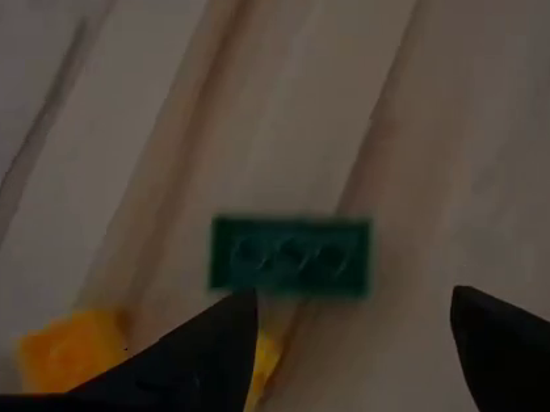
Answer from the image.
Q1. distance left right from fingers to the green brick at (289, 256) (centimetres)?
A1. Left by 2.2cm.

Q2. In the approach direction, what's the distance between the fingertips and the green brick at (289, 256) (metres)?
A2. ~0.059m.

